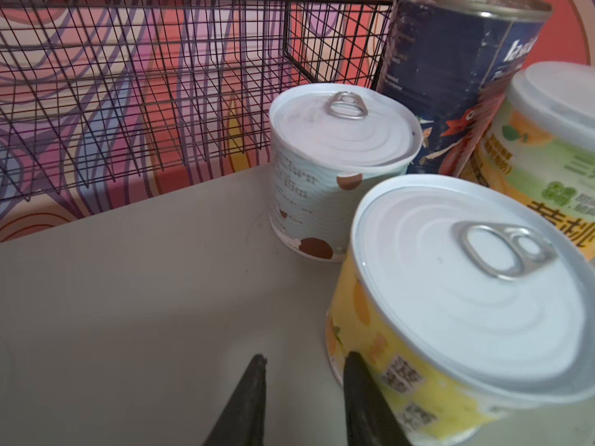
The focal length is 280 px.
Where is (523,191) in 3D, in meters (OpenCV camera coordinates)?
(0.102, -0.013, 0.120)

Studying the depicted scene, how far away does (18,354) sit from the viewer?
116 millimetres

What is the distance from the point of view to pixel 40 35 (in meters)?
0.244

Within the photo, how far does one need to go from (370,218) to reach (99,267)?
137 mm

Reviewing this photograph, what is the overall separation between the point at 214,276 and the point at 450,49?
0.515 ft

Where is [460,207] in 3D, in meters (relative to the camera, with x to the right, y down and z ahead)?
(0.058, -0.005, 0.095)

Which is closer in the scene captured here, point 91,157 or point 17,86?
point 17,86

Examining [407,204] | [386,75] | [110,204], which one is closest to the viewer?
[407,204]

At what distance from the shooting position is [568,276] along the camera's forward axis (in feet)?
0.271

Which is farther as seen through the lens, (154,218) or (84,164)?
(84,164)

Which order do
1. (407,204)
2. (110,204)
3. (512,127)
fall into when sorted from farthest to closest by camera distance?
1. (110,204)
2. (512,127)
3. (407,204)

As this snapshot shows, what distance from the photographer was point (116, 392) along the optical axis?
0.359 ft

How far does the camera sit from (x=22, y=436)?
0.327 ft

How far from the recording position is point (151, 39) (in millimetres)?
283

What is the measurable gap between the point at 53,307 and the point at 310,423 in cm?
12.2

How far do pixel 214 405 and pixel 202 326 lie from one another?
1.20 inches

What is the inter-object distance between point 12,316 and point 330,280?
0.473ft

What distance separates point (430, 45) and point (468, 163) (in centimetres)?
6.4

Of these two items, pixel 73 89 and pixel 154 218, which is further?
pixel 73 89

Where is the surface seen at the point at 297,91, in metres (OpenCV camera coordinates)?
(0.000, -0.068, 0.149)

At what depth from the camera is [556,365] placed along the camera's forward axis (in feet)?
0.213

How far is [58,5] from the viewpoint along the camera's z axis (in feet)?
0.779

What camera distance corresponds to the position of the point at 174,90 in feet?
1.064
